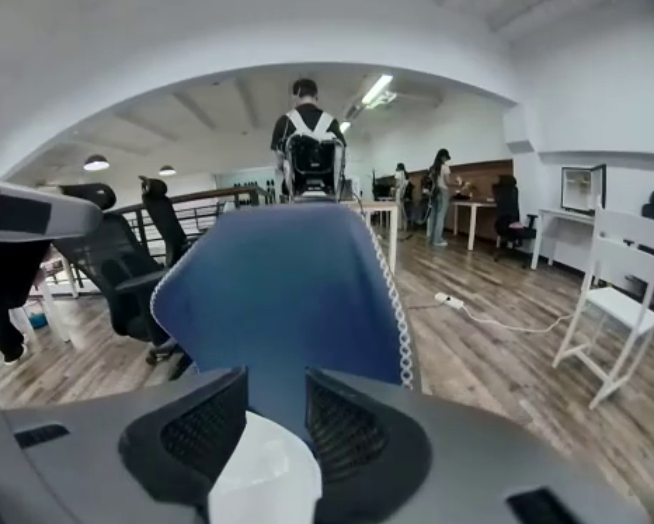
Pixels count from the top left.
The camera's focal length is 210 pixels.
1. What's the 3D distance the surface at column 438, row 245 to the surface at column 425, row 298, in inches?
77.3 in
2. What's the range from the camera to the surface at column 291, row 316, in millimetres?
256 mm
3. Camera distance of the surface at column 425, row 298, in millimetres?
1644 mm
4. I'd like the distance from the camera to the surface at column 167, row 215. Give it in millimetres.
1259 mm
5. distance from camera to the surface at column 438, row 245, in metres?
3.260 m
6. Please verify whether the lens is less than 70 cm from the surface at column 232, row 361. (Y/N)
Y
